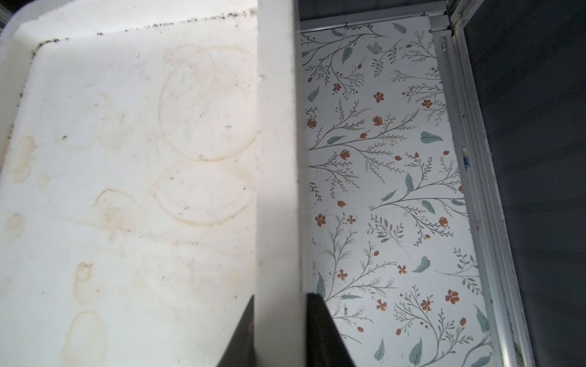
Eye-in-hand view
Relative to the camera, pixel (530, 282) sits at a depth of 317 millimeters.
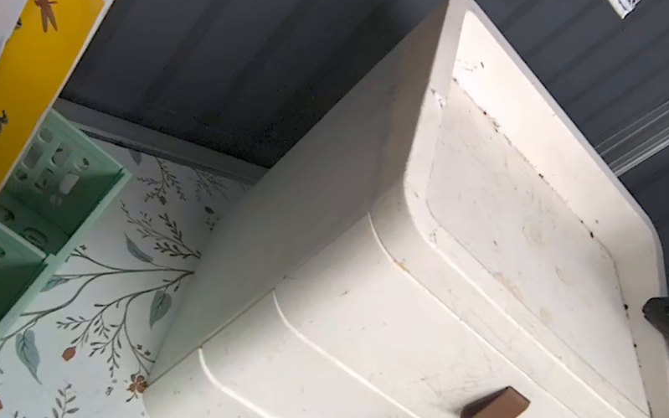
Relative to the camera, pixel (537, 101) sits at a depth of 399 millimeters.
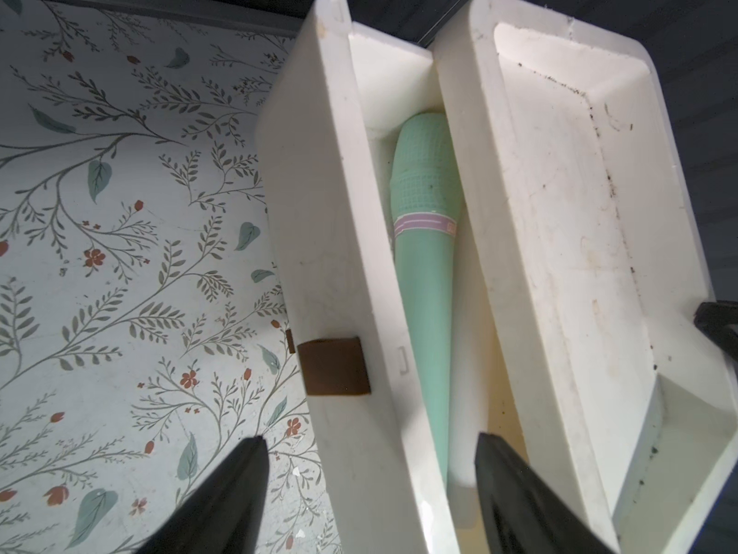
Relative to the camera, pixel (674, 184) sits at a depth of 203 millimeters.
